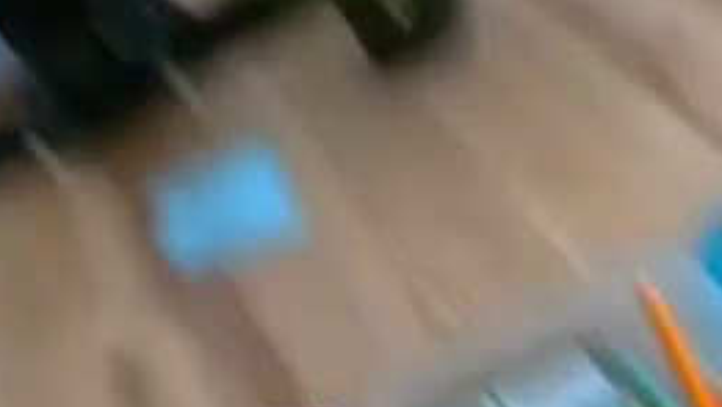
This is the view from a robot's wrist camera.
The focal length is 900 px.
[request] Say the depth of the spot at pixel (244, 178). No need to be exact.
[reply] Approximately 54 cm.
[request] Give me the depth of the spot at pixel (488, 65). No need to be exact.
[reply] I'd estimate 55 cm.
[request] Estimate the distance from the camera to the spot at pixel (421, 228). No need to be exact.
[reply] 47 cm, roughly.
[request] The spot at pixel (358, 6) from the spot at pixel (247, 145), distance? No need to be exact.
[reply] Approximately 11 cm.
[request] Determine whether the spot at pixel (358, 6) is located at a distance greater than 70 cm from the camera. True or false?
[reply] False.
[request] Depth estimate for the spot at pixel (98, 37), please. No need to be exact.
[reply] Somewhere near 60 cm.
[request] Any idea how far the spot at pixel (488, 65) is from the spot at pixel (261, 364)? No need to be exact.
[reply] It comes to 23 cm.
